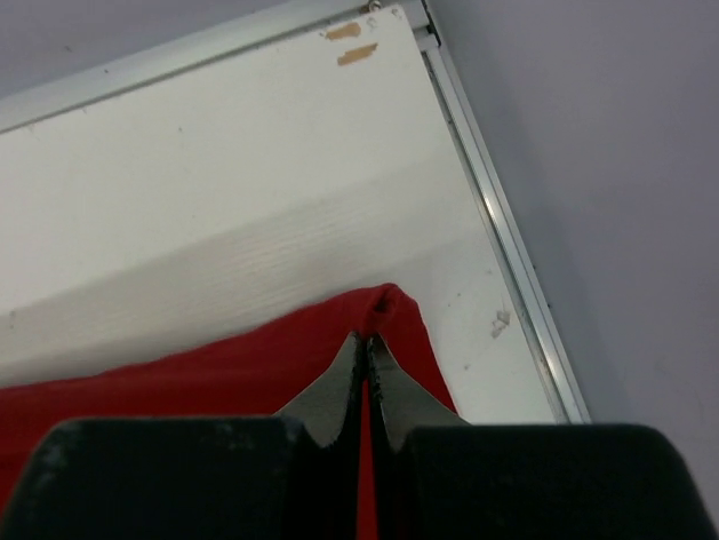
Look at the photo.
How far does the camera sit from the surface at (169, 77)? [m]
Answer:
Estimated at 0.319 m.
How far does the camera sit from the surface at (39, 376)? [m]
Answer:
Estimated at 0.306 m.
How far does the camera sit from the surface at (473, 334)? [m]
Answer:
Estimated at 0.332 m.
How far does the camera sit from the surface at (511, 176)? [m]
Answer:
Estimated at 0.356 m.
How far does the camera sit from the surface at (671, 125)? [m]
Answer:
Estimated at 0.204 m.
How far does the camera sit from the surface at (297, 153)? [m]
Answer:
Estimated at 0.323 m.
